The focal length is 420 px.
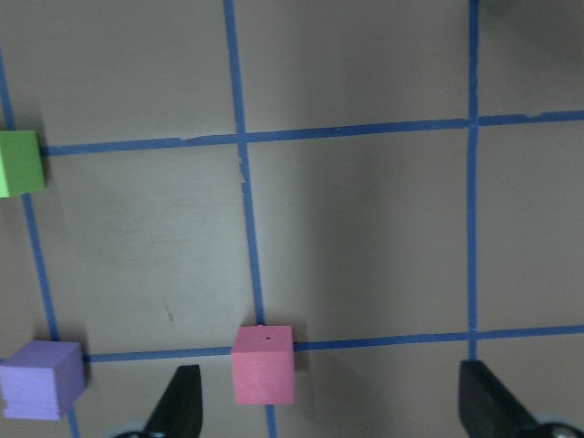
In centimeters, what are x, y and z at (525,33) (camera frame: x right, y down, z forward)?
(22.9, -18.6, 41.8)

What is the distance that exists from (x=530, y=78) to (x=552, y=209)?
14.0 cm

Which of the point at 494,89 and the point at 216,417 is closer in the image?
the point at 494,89

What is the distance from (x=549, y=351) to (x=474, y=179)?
0.22 m

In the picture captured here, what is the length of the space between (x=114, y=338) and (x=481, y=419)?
452mm

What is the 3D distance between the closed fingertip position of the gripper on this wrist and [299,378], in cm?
35.8

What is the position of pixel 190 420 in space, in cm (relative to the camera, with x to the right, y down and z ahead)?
(-3.2, 6.2, 13.2)

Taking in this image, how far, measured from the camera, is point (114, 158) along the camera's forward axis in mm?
445

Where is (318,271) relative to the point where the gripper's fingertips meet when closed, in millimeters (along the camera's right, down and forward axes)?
(14, -1, 309)

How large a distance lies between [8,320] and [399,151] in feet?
1.57

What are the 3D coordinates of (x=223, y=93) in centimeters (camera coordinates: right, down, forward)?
(-7.3, -12.9, 43.1)

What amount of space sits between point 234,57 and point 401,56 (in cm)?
16.6

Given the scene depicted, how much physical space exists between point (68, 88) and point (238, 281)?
0.27 m

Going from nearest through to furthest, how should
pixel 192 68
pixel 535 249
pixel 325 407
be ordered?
1. pixel 192 68
2. pixel 535 249
3. pixel 325 407

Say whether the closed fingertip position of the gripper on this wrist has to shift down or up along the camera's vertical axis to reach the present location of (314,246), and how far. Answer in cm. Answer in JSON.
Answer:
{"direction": "up", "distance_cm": 2.9}

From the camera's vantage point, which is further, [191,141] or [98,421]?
[98,421]

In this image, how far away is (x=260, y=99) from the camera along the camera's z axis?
0.43 meters

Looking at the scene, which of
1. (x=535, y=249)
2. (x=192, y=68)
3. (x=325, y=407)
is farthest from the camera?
(x=325, y=407)

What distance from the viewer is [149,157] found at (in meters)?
0.44

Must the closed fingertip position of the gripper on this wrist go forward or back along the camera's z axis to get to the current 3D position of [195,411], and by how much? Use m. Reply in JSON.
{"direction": "back", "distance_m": 0.022}

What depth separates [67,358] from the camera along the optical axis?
46.6cm

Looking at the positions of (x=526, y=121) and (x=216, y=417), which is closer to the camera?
(x=526, y=121)

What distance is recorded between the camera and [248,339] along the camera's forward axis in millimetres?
450

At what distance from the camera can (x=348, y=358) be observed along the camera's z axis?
489 mm

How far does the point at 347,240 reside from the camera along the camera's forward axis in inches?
18.16

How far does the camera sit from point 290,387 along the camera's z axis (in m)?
0.43

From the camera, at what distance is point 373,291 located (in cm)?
47.3
